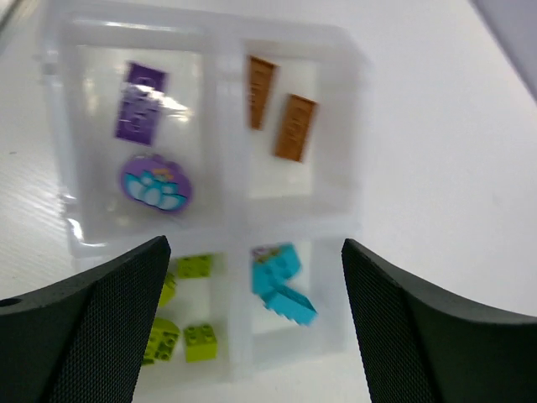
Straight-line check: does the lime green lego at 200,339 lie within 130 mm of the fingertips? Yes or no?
No
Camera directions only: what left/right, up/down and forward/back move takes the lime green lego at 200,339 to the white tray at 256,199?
58 mm right; 145 mm up; 14 mm forward
